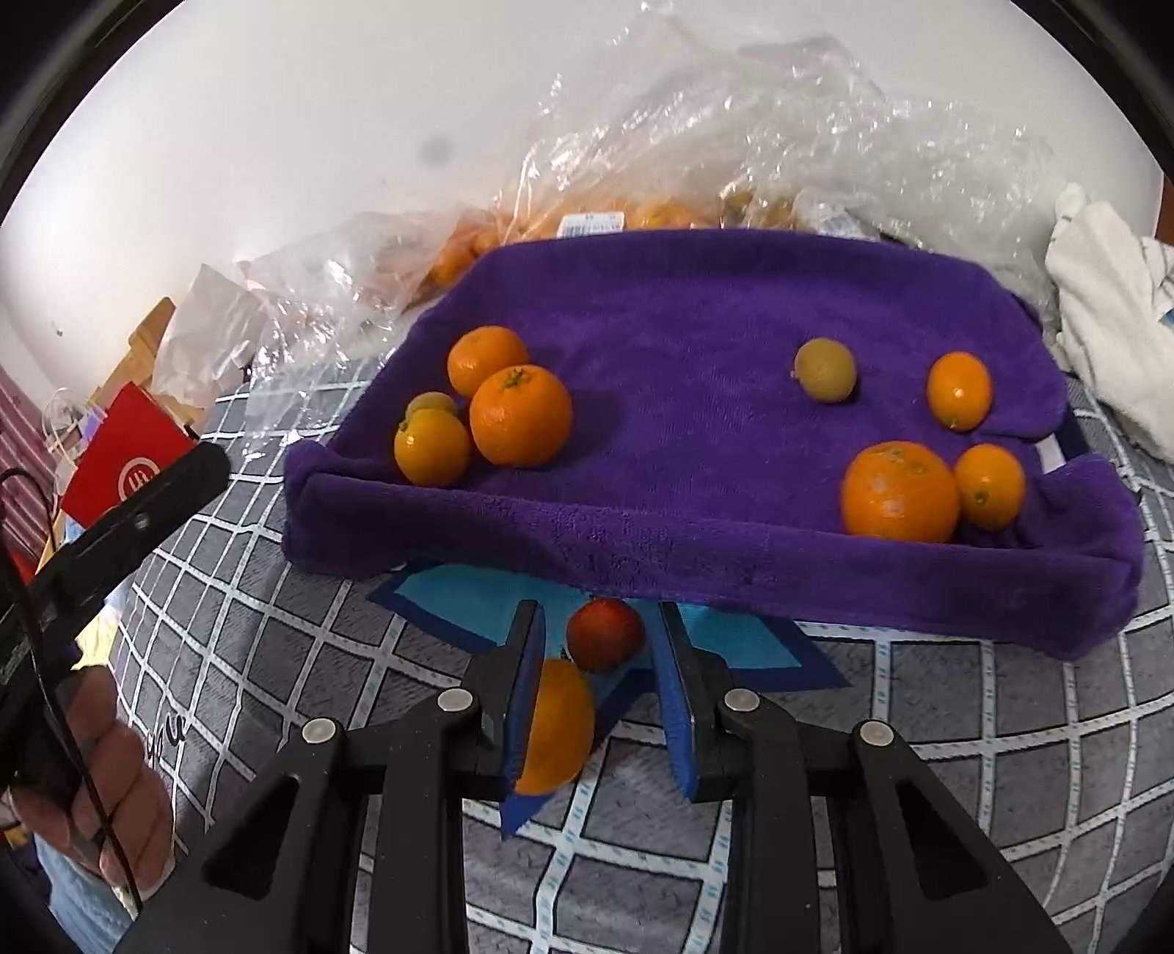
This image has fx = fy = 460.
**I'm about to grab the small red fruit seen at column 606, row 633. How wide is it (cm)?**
2.4 cm.

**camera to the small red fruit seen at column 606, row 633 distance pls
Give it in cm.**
12.5 cm.

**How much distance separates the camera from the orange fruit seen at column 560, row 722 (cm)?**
11.0 cm.

